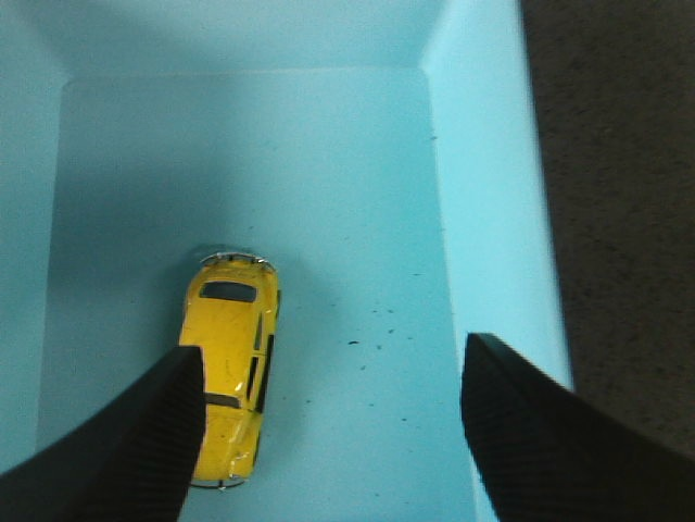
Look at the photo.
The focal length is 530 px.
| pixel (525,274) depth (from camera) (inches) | 8.7 |
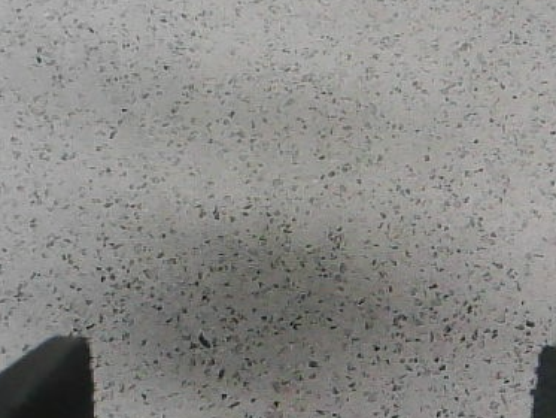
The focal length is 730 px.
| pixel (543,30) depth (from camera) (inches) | 12.5 |
